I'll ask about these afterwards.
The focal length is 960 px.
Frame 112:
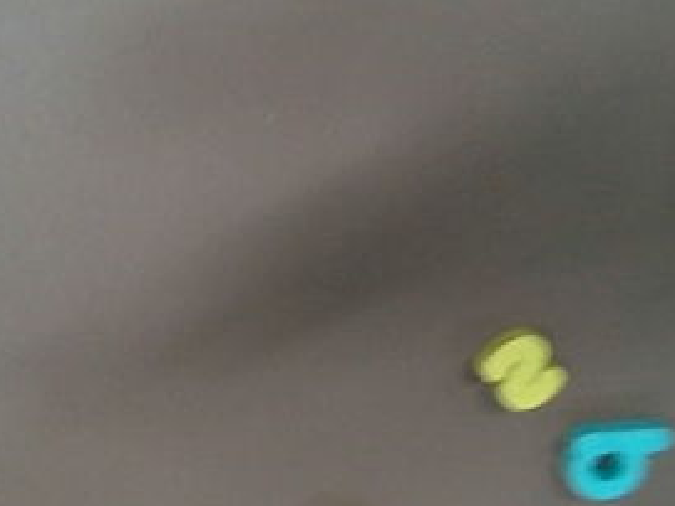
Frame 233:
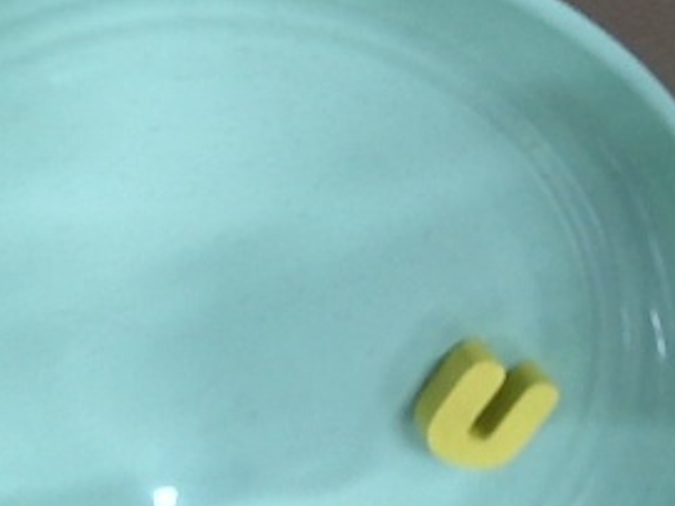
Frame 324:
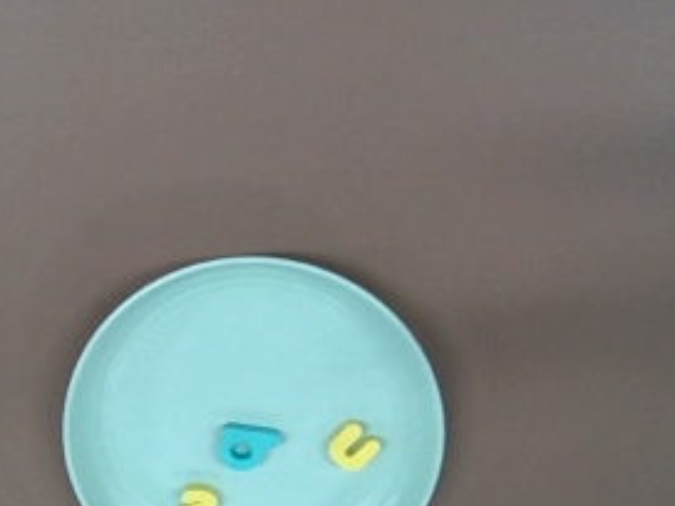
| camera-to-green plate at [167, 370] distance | 0.504 m. |
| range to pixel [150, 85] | 0.471 m. |
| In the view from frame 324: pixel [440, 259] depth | 0.502 m. |
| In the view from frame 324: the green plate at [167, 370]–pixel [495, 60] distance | 0.230 m. |
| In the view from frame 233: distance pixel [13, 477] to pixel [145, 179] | 0.068 m. |
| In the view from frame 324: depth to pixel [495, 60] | 0.478 m. |
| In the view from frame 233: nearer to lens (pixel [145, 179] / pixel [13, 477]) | Pixel [145, 179]. |
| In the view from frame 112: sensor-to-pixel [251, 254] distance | 0.283 m. |
